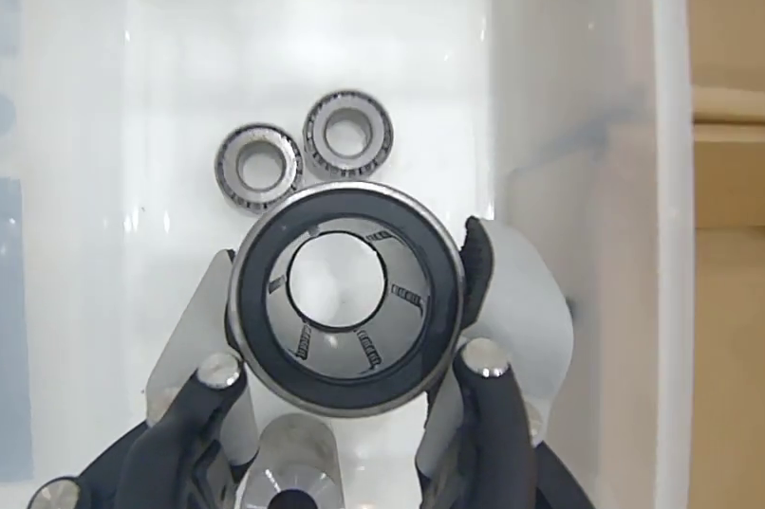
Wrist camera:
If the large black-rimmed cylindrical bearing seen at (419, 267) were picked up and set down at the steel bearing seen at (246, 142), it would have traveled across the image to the left.
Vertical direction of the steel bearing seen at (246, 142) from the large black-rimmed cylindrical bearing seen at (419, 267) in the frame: up
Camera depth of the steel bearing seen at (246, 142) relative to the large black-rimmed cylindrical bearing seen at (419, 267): farther.
